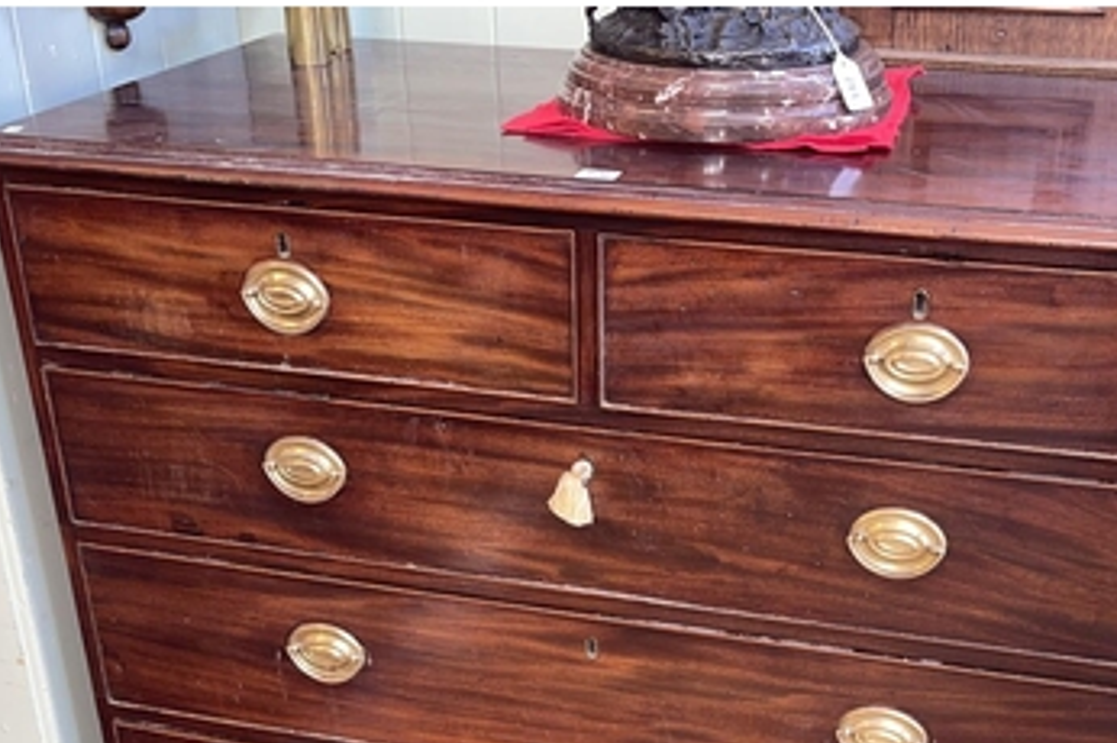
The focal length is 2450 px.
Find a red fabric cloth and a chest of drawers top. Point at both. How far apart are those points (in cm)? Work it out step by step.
Red fabric cloth: at (818, 143), depth ~ 202.6 cm
Chest of drawers top: at (879, 195), depth ~ 191.9 cm
Difference across the image ~ 7.4 cm
Depth difference = 202.6 - 191.9 = 10.7 cm
Straight-line distance = sqrt(difference across the image**2 + depth difference**2) = sqrt(7.4**2 + 10.7**2) = 13.0 cm
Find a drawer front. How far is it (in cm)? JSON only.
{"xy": [666, 524], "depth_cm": 206.7}
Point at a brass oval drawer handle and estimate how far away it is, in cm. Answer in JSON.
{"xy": [915, 363], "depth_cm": 192.8}
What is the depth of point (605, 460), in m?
2.05
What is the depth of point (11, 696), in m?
2.41
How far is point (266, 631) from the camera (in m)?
2.26
